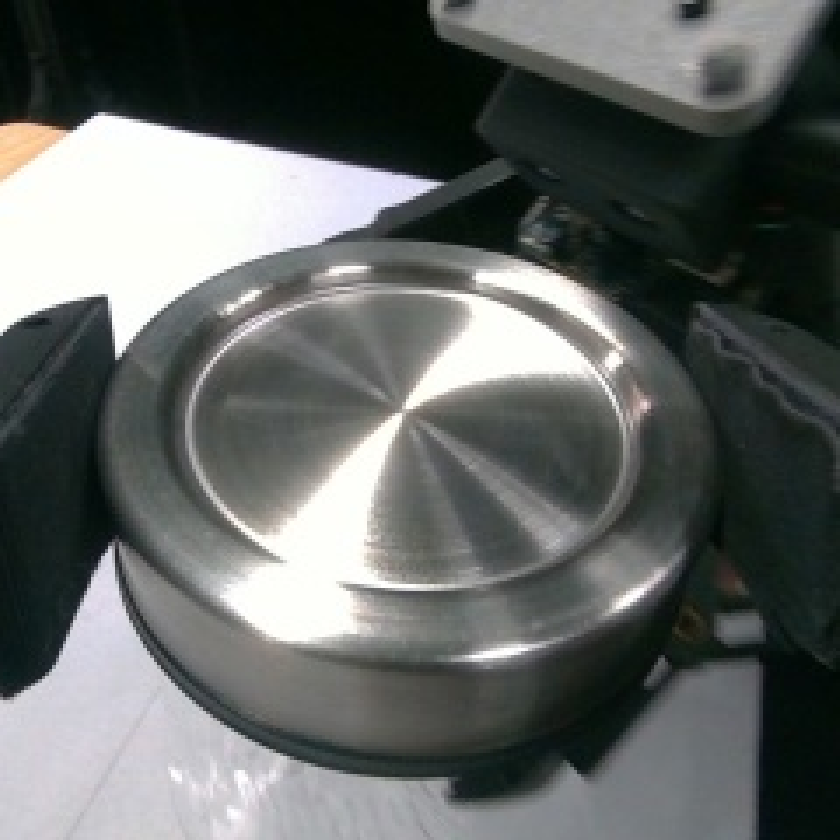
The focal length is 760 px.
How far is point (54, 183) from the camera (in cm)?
53.1
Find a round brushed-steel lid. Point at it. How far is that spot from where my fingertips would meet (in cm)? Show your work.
Where the fingertips would meet: at (383, 387), depth ≈ 10.8 cm
Round brushed-steel lid: at (404, 446), depth ≈ 9.3 cm
Ahead = object depth - fingertip depth = 9.3 - 10.8 = -1.5 cm
Right of the fingertips ≈ 0.2 cm
Down from the fingertips ≈ 0.8 cm
Straight-line distance = sqrt(ahead^2 + right^2 + down^2) = sqrt((-1.5)^2 + 0.2^2 + 0.8^2) = 1.7 cm
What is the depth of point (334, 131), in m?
1.113
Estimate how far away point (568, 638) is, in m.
0.075
